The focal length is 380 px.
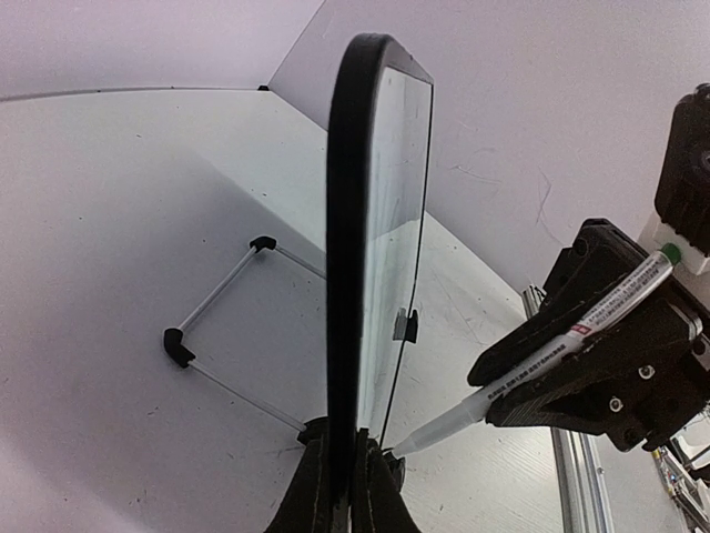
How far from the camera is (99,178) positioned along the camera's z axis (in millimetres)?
269

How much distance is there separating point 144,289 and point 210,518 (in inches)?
5.88

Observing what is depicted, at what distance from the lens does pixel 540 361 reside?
0.361 feet

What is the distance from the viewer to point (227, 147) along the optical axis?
0.449 meters

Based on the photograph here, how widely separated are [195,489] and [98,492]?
5.0cm

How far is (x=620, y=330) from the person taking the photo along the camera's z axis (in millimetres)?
104

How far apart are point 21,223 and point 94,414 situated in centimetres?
14.5

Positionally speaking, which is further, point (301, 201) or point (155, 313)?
point (301, 201)

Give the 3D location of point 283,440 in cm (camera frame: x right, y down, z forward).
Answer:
(-3.8, 10.9, 20.9)

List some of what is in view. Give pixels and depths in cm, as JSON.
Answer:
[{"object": "marker", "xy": [521, 372], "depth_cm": 11.1}, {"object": "whiteboard", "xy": [346, 222], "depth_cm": 5.6}]

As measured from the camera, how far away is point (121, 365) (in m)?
0.180

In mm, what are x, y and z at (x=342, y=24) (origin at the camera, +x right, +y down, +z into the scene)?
(-7, -498, 698)

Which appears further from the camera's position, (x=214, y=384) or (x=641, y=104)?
(x=641, y=104)

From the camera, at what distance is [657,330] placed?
0.099m

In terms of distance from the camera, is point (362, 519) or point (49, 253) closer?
point (362, 519)

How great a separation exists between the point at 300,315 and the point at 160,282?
11.5 cm

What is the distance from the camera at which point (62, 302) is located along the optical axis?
0.179 metres

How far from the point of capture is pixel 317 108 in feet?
2.568
